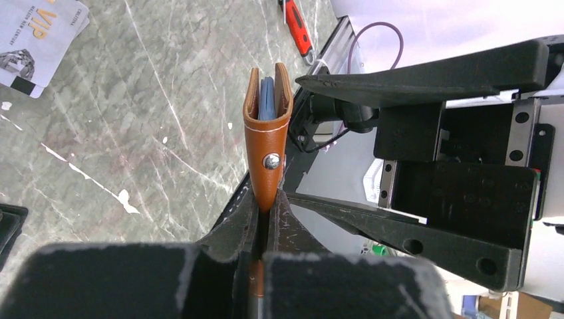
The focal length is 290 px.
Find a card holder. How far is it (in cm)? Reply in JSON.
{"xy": [265, 132], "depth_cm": 9.9}
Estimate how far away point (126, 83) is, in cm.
30.9
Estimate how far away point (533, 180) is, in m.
0.13
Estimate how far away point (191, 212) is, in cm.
37.9
